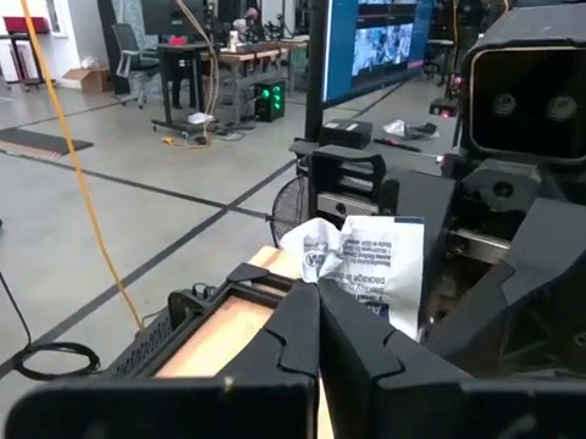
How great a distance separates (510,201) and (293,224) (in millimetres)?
1933

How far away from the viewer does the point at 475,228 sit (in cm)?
17.0

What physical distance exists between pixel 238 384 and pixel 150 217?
2.902 metres

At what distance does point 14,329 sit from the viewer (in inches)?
67.57

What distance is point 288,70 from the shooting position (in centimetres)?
543.5

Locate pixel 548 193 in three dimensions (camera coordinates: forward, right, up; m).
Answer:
(0.156, 0.098, 0.010)

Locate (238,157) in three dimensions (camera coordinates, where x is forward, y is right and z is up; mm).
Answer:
(3966, -550, 619)

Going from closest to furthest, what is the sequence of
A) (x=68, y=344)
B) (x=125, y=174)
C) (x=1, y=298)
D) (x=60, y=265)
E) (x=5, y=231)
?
(x=68, y=344) → (x=1, y=298) → (x=60, y=265) → (x=5, y=231) → (x=125, y=174)

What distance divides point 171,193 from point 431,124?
2395 millimetres

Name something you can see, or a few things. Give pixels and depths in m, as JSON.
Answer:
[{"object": "crumpled square white-and-blue sachet", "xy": [371, 261], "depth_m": 0.124}]

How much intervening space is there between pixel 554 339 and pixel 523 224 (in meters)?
0.043

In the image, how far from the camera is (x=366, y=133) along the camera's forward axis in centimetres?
103.9

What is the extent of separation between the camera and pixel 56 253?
2293mm

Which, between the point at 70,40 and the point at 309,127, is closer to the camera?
the point at 309,127

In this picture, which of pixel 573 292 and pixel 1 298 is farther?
pixel 1 298

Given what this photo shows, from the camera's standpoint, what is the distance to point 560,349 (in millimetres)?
140

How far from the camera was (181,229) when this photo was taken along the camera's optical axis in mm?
2633

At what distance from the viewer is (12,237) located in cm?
243.8
